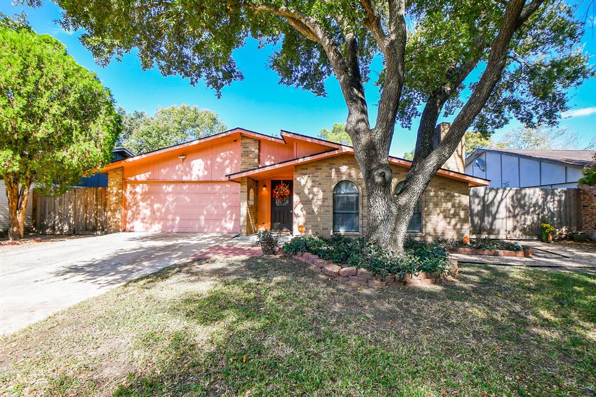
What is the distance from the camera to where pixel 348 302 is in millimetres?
3490

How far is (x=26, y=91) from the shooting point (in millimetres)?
7379

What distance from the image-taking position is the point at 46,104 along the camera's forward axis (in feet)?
25.2

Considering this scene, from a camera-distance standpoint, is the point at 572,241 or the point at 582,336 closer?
the point at 582,336

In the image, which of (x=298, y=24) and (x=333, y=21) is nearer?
(x=298, y=24)

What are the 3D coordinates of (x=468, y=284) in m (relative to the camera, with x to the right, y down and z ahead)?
(3.09, 1.56, 4.27)

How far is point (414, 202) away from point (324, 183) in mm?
4130

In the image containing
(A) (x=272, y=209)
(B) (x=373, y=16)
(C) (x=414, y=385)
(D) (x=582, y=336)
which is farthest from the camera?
(A) (x=272, y=209)

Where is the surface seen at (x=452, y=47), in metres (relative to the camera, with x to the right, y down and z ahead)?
(4.32, -4.22, 6.58)

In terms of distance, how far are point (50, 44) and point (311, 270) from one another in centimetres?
1189

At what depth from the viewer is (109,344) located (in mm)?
2480

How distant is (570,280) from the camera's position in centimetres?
438

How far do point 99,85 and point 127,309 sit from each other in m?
9.52

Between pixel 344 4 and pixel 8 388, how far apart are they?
7475 millimetres

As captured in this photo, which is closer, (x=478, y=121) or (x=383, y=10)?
(x=383, y=10)

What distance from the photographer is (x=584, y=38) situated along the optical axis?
22.3ft

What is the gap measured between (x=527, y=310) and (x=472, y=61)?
20.2 ft

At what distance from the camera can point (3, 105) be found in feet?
23.2

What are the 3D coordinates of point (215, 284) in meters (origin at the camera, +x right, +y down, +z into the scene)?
(-1.46, 1.53, 4.18)

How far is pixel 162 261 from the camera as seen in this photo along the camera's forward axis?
5.98m

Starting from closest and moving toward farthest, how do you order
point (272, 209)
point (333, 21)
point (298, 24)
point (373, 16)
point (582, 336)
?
point (582, 336)
point (373, 16)
point (298, 24)
point (333, 21)
point (272, 209)

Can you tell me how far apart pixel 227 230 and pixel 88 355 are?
30.6 ft

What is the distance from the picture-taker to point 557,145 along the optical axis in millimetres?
28594
